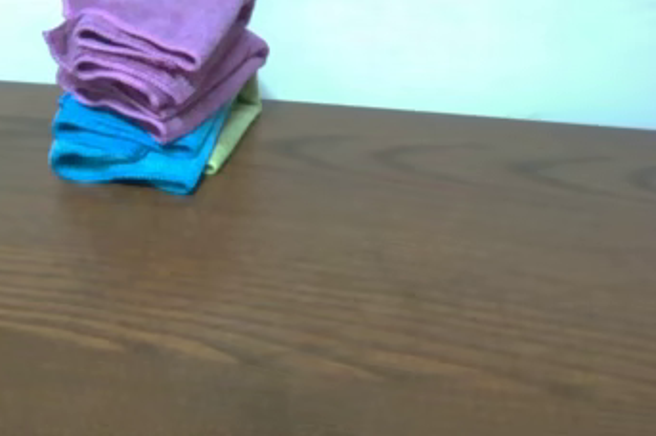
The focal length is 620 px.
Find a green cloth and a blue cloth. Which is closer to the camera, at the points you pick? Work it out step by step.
Green cloth: pixel (224, 146), depth ≈ 50.2 cm
Blue cloth: pixel (106, 152), depth ≈ 45.2 cm
Depths: 45.2 < 50.2
Answer: blue cloth
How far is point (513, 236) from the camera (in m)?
0.429
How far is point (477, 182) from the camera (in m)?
0.488
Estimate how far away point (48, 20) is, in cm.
59.6
